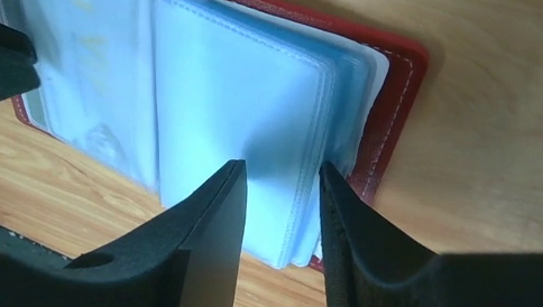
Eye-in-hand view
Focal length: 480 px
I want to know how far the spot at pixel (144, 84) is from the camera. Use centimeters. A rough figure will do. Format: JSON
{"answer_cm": 16}
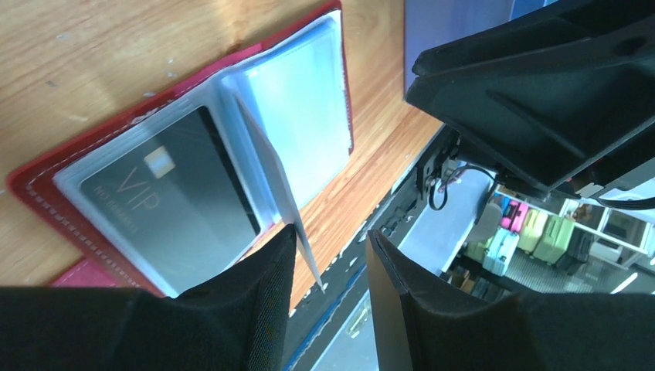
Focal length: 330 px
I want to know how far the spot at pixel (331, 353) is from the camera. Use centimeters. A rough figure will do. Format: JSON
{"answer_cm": 39}
